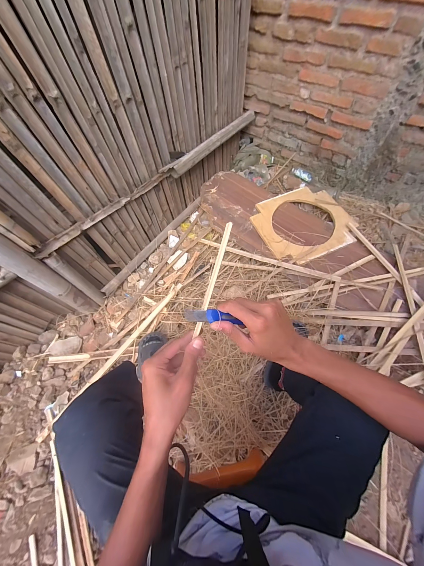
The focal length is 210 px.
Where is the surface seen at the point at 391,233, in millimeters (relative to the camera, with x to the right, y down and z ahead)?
(951, -263, 1101)

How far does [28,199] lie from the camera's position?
2.104ft

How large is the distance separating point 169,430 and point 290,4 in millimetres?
1632

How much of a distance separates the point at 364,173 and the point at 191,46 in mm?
1060

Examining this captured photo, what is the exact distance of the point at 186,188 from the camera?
119.3cm

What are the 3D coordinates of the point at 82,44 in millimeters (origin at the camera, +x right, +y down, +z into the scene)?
(-357, -656, 572)

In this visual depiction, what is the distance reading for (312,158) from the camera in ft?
4.24

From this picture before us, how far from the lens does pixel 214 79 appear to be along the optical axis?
0.97 metres

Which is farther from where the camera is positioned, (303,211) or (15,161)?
(303,211)

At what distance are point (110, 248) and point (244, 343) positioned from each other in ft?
2.84

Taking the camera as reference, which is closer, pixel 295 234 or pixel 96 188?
pixel 96 188

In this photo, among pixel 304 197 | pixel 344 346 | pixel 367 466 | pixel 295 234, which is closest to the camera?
pixel 367 466

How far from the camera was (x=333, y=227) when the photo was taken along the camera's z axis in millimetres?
1107

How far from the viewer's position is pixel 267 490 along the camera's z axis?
0.43 m

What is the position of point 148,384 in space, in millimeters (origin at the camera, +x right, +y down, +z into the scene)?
(-86, 137, 281)

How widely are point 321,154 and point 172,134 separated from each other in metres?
0.90

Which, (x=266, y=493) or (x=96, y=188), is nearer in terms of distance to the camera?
(x=266, y=493)

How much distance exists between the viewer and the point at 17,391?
0.83 m

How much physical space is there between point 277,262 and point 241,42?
3.430 feet

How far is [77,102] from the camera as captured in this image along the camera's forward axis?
61.8 centimetres

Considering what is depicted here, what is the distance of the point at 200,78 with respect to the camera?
90.7cm

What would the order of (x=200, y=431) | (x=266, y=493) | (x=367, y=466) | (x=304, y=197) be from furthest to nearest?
(x=304, y=197) → (x=200, y=431) → (x=266, y=493) → (x=367, y=466)

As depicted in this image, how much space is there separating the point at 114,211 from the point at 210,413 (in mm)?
892
